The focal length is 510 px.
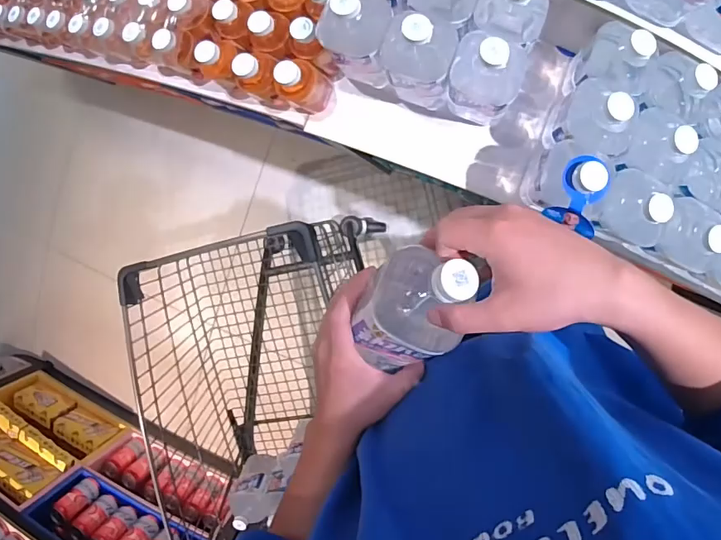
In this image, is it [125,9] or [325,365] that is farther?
[125,9]

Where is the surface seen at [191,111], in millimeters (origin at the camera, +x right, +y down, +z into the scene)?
(-546, -512, 1529)

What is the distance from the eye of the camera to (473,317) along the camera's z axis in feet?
1.085

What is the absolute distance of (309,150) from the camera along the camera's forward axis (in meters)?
1.476

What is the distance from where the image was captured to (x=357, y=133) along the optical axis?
28.01 inches

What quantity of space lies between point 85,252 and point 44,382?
503 millimetres

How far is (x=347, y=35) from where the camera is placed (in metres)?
0.527

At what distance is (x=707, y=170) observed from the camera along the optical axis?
0.497 metres

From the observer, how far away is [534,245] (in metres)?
0.315

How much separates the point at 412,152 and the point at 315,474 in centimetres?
45.0

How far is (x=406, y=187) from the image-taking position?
1.479 meters

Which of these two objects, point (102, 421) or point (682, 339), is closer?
point (682, 339)

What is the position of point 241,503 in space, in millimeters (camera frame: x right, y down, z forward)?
(-256, 494, 982)

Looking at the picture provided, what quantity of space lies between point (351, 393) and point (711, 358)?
31.1cm

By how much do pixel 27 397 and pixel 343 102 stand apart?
60.51 inches

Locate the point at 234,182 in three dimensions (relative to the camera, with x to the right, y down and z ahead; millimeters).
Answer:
(-396, -276, 1558)

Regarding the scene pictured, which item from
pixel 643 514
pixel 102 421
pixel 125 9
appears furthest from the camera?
pixel 102 421

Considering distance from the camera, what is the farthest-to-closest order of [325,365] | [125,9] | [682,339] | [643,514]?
[125,9], [325,365], [682,339], [643,514]

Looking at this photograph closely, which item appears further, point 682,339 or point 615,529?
point 682,339

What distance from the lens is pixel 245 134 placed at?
1501 millimetres

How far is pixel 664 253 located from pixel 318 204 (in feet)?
3.742

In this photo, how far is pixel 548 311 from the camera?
1.028ft

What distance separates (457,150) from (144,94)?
1312 millimetres
